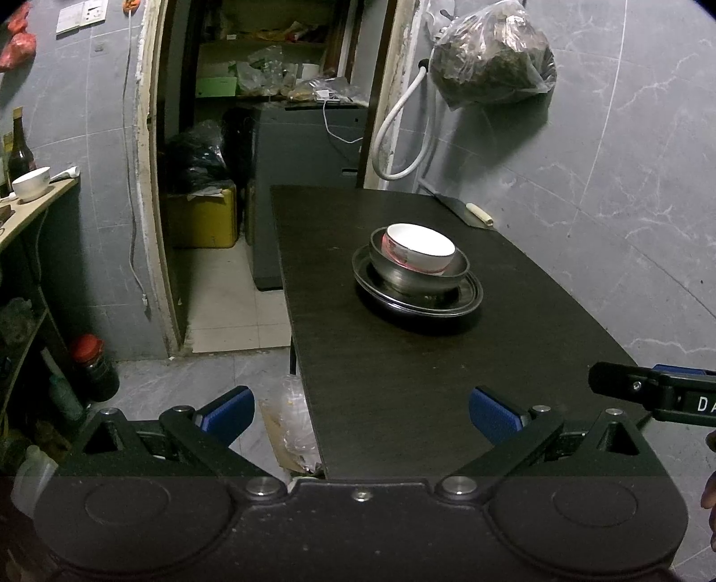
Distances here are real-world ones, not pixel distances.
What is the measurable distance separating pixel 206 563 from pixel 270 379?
1227mm

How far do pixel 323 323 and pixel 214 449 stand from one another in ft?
0.956

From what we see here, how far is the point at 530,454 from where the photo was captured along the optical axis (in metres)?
0.069

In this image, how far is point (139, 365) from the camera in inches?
43.29

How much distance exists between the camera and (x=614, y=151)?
397 mm

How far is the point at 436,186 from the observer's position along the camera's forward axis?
3.068 feet

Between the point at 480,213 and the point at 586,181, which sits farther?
the point at 480,213

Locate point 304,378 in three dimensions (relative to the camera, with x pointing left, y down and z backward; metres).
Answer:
(0.054, 0.064, -0.302)

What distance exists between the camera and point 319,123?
1.173 metres

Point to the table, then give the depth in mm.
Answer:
[381,403], 292 mm

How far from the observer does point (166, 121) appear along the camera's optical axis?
55.22 inches

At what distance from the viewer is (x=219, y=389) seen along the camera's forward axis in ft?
3.645

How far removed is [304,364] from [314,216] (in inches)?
13.65

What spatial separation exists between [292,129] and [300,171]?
18.6cm

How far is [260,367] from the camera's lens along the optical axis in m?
1.236

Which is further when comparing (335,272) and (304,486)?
(335,272)

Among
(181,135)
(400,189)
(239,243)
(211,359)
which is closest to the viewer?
(400,189)

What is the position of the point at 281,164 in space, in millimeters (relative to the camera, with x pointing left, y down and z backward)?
(325, -584, -1238)
